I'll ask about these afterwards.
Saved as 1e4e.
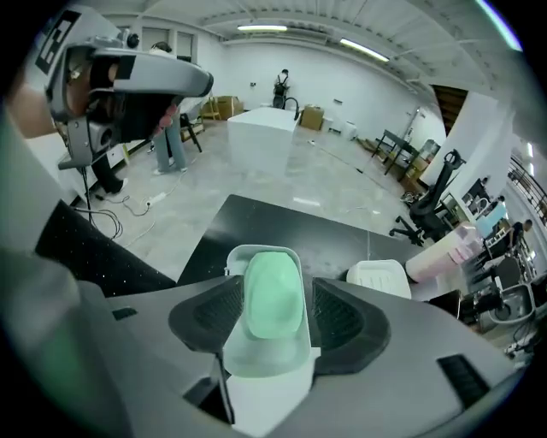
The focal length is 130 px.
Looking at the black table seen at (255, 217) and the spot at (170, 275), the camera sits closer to the black table seen at (255, 217).
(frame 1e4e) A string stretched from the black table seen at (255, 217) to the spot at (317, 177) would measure 168 cm.
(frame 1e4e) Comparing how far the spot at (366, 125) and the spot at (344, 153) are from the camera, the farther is the spot at (366, 125).
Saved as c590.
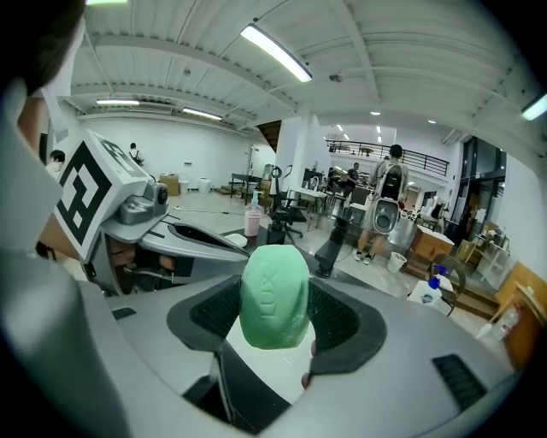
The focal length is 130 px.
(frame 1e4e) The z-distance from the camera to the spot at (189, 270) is 14 cm.
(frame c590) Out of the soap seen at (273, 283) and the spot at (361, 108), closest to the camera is the soap seen at (273, 283).
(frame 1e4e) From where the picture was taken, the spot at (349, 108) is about 320 cm away.
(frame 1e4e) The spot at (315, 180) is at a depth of 164 cm.
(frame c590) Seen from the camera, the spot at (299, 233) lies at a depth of 232 cm.
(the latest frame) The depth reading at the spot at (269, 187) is 386 cm.
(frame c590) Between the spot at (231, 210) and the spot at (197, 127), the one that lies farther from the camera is the spot at (197, 127).
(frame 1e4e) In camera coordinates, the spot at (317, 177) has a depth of 169 cm.
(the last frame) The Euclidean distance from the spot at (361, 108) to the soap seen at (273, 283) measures 314 cm.
